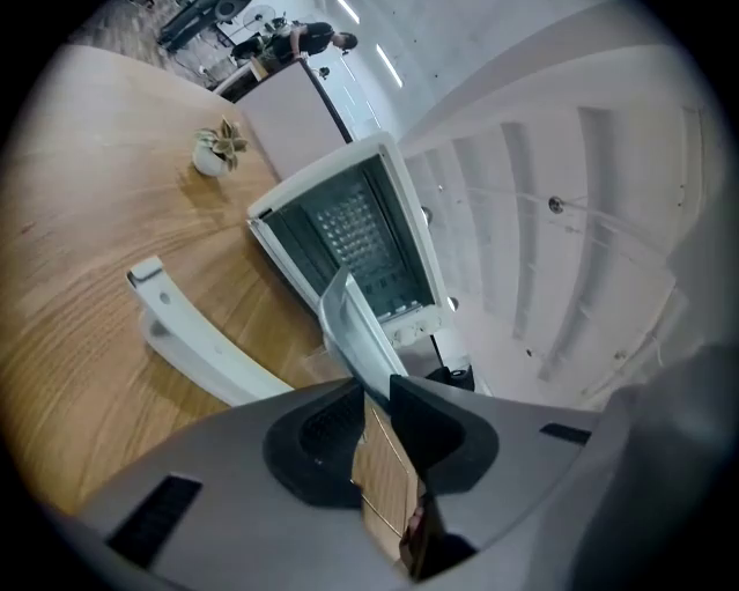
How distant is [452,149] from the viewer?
2.895 meters

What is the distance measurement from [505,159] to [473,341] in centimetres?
465.3

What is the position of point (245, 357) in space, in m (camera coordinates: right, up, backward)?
(-0.135, -0.069, -0.163)

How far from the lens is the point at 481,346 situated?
4.476m

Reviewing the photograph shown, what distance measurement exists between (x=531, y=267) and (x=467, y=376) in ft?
11.062

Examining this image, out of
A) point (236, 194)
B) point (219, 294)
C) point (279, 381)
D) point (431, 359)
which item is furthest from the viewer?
point (431, 359)

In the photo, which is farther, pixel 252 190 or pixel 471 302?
pixel 471 302

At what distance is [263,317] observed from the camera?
0.219 m

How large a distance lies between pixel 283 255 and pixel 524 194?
361.3cm

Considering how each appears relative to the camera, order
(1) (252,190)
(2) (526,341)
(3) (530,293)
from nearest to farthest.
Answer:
(1) (252,190) < (3) (530,293) < (2) (526,341)

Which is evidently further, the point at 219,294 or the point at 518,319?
the point at 518,319

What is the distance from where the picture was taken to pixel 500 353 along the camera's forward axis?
160.16 inches

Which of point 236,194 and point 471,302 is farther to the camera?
point 471,302

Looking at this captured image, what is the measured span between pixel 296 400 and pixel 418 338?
37.6cm

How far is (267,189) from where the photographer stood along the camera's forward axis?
1.170 ft

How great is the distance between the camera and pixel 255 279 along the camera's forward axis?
23.1 centimetres

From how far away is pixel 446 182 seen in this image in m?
3.671

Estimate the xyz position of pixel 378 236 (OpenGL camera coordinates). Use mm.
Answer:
(28, 180, -513)

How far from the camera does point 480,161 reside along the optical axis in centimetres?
248.2

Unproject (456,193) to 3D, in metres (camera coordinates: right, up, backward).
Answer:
(2.146, 2.530, -3.667)

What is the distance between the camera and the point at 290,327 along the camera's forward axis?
0.267 meters

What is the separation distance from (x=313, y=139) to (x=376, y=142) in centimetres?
37.6

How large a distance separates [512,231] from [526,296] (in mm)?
1518
